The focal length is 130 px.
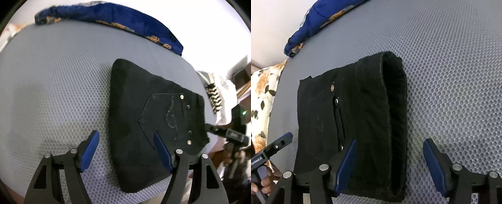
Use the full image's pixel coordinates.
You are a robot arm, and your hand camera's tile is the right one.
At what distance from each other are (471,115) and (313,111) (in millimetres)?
249

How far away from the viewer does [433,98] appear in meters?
0.155

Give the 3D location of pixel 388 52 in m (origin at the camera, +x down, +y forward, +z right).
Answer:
(-0.055, 0.142, 0.013)

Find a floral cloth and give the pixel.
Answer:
(258,97)

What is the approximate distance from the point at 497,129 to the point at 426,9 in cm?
24.7

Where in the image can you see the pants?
(356, 123)

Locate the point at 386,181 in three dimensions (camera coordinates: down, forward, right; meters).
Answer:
(0.080, 0.119, 0.009)

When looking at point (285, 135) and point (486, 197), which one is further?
point (285, 135)

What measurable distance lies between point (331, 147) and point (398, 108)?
0.119 meters

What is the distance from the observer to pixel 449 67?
0.153 metres

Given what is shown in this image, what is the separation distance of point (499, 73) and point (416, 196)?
0.604ft

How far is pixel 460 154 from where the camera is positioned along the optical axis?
0.377ft

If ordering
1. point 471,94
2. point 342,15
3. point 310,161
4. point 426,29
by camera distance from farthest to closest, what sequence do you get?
point 342,15 > point 310,161 > point 426,29 > point 471,94

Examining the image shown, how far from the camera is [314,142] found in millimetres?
219

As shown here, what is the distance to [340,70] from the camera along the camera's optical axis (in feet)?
0.597

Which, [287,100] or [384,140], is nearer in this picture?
[384,140]

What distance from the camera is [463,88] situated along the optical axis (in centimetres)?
13.5

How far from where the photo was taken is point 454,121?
13.1cm

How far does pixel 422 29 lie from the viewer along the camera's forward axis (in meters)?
0.200
